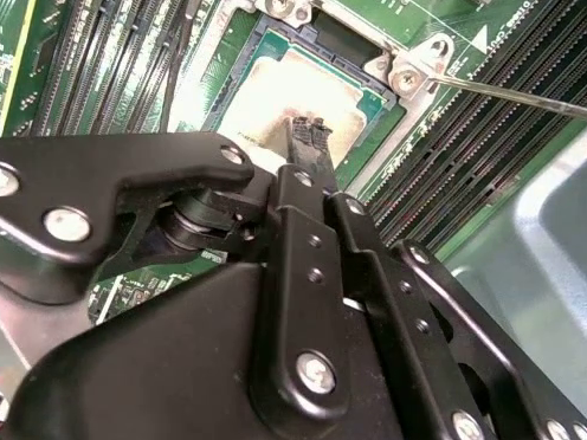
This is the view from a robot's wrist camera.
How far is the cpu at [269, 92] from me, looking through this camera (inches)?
around 6in
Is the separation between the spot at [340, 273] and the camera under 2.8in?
no
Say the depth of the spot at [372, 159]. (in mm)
around 171mm
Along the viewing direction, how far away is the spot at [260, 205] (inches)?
around 5in
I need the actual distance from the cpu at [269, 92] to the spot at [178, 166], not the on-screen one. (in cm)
around 6cm
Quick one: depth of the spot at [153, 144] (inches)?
around 4in
